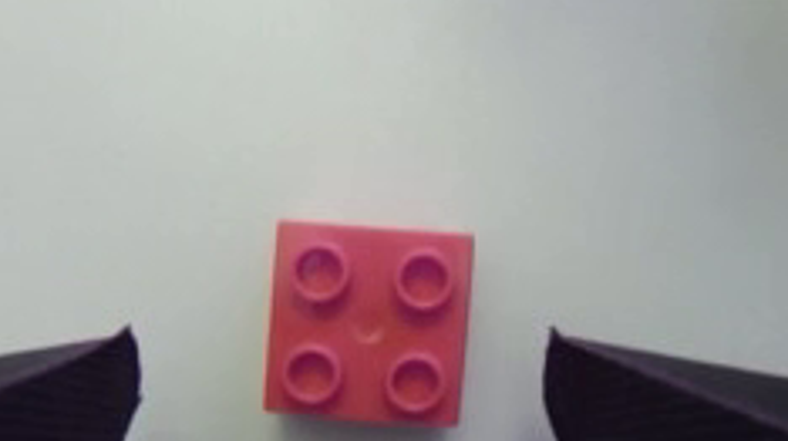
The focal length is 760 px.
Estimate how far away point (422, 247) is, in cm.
11.8
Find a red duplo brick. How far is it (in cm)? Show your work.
Location: (372, 321)
Endpoints: (359, 421), (376, 226)
Span in the image = √((376 - 359)² + (421 - 226)²) = 196 px
True span ≈ 3.1 cm
Depth = focal length × true span / span in the image = 760 × 3.1 / 196 = 12.0 cm
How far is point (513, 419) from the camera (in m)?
0.132
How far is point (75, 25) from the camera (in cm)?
14.8
